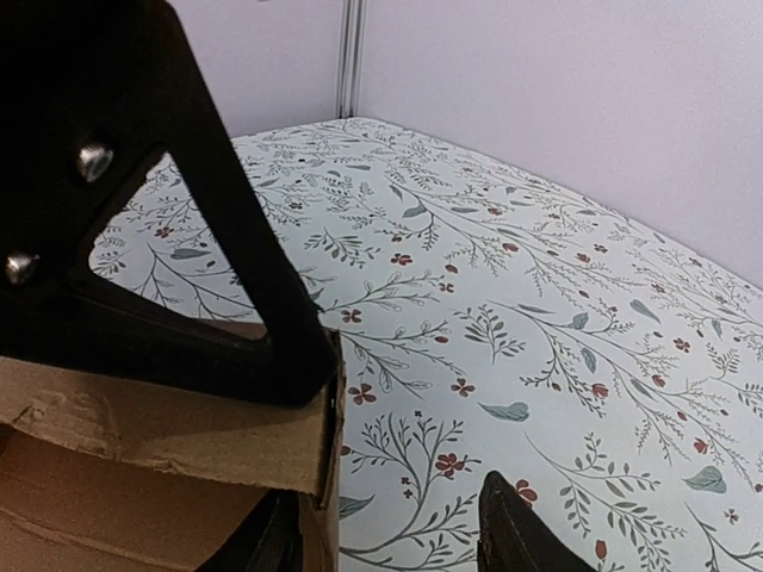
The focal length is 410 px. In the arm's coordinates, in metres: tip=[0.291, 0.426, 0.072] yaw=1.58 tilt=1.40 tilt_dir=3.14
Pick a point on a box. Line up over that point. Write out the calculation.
Box: pixel (128, 476)
Where the gripper would land: (373, 565)
Offset right in the picture ≈ -0.110 m
Offset up in the picture ≈ 0.022 m
Picture right, in the arm's axes = (cos(yaw), sin(yaw)) = (cos(1.58), sin(1.58)) = (-0.009, 1.000)
Picture up, in the arm's axes = (-sin(yaw), cos(yaw)) = (-1.000, -0.009)
Move = offset right × picture right + offset up × picture up = -0.110 × (-0.009, 1.000) + 0.022 × (-1.000, -0.009) = (-0.021, -0.110) m
Goal = tip + move = (0.291, 0.426) + (-0.021, -0.110) = (0.270, 0.316) m
Length of the move = √((-0.021)² + (-0.110)²) = 0.112 m
Lined up before moving (within 0.02 m)? 0.112 ≥ 0.02, so no
